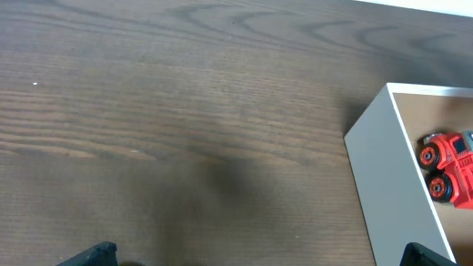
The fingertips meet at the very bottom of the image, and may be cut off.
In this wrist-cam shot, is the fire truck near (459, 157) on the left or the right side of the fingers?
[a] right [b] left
a

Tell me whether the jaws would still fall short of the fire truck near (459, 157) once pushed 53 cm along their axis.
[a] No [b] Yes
a

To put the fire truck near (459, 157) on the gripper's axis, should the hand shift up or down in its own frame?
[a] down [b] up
a

